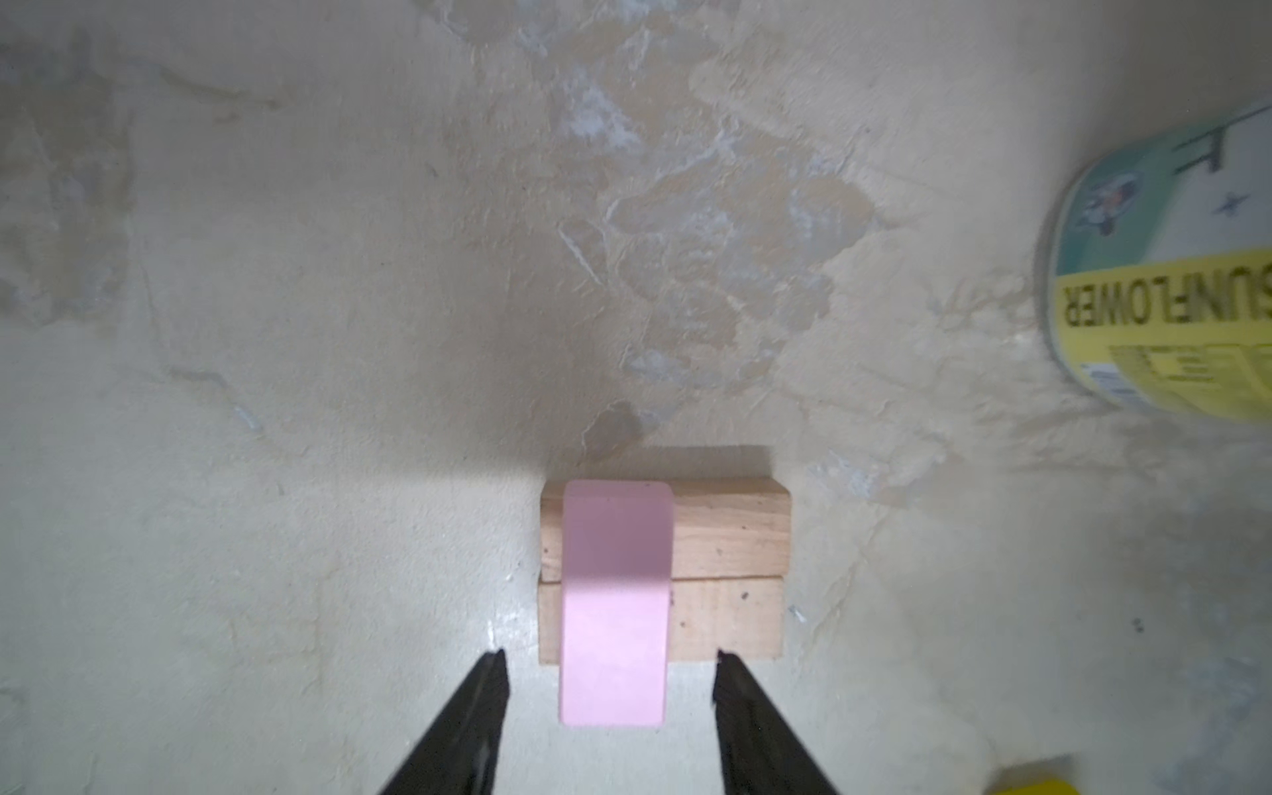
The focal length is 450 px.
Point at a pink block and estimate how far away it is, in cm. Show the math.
Position in the image: (616, 523)
Opposite edges: (562, 602), (669, 605)
Span in pixels = sqrt((669 - 562)^2 + (605 - 602)^2) = 107 px
Actual span ≈ 2.8 cm
Depth = focal length * actual span / span in pixels = 450 * 2.8 / 107 = 11.8 cm
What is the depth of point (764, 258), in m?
0.141
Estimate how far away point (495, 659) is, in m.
0.087
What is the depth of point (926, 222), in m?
0.142
